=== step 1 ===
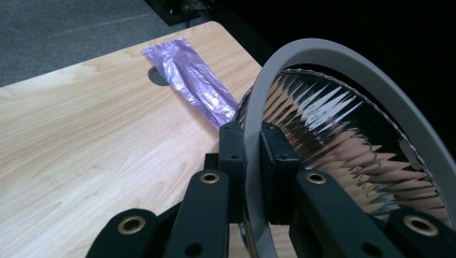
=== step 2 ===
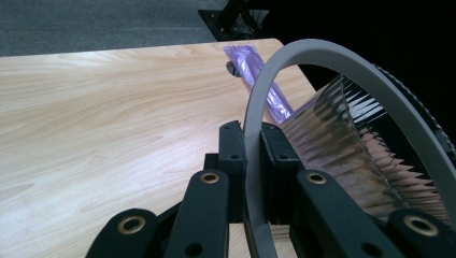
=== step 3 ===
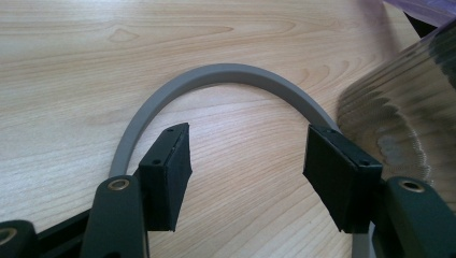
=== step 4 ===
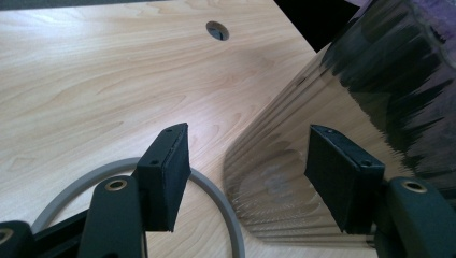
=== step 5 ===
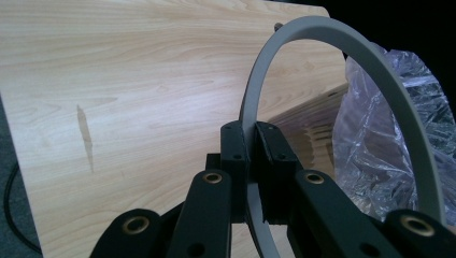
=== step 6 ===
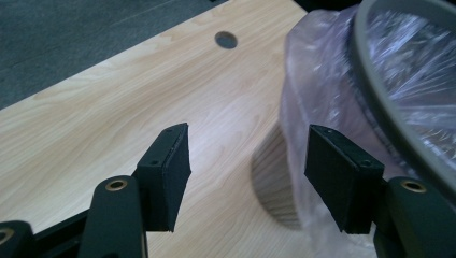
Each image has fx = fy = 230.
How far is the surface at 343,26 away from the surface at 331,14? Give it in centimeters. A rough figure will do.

4 cm

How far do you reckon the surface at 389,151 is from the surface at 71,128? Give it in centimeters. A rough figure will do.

38 cm

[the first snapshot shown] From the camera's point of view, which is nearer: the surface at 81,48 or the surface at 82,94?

the surface at 82,94

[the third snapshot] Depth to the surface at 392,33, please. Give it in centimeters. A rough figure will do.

43 cm

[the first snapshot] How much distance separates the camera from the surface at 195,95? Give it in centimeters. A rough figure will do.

45 cm

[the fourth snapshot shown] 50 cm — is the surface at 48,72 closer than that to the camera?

yes

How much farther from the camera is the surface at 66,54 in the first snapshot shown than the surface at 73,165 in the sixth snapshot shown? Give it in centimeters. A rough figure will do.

79 cm

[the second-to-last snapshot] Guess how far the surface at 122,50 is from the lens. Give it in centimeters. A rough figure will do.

37 cm

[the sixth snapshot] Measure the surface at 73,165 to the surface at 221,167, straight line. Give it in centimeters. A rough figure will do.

21 cm

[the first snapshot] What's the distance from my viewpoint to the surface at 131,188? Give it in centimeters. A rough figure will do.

34 cm

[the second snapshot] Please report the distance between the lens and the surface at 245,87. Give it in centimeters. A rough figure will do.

55 cm

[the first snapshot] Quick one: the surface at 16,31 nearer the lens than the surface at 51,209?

no

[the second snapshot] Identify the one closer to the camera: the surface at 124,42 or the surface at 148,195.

the surface at 148,195

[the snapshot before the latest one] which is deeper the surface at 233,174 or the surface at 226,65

the surface at 226,65

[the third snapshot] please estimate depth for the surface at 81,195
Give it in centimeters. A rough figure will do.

12 cm

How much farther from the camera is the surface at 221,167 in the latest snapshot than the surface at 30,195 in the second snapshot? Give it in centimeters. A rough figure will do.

9 cm

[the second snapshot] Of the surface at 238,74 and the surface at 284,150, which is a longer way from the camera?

the surface at 238,74

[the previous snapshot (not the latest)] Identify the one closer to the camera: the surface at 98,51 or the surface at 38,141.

the surface at 38,141

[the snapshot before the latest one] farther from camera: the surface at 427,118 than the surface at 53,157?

yes

